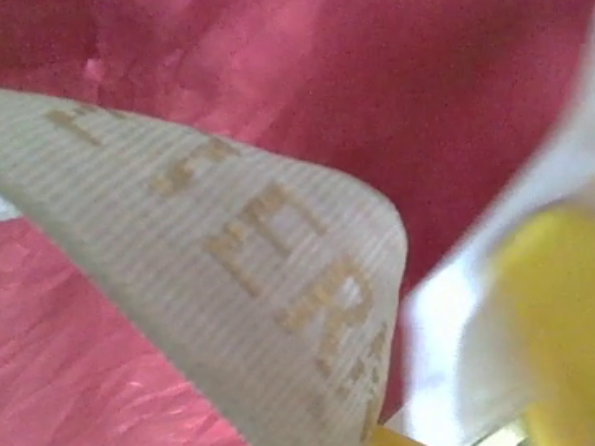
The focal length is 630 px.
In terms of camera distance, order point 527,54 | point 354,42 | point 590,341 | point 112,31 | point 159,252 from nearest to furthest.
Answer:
point 159,252 < point 590,341 < point 112,31 < point 354,42 < point 527,54

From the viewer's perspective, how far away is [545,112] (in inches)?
6.61

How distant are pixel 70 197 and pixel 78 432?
127 millimetres

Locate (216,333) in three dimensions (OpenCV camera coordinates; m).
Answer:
(-0.008, 0.011, 0.062)

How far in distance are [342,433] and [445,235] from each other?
0.118 m

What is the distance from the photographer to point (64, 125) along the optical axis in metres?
0.064

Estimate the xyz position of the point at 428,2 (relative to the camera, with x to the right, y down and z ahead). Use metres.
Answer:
(0.027, -0.046, 0.130)

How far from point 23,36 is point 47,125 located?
0.047 meters

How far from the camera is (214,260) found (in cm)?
6.5

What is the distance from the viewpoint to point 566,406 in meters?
0.085

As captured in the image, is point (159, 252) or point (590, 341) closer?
point (159, 252)

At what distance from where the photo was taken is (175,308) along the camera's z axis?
0.060 metres

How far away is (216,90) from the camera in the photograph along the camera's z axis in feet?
0.405

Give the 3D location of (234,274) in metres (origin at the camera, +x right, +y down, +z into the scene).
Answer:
(-0.006, 0.005, 0.066)

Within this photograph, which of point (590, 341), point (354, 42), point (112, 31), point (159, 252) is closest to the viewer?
point (159, 252)

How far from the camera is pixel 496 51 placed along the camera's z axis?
14.9 cm

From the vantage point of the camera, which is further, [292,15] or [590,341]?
[292,15]

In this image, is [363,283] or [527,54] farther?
[527,54]

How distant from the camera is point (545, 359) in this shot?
0.090m

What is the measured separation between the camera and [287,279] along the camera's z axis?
7.0 centimetres

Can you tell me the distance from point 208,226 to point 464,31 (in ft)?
0.318

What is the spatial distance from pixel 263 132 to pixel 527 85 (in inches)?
2.90

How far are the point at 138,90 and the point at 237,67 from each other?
0.064ft
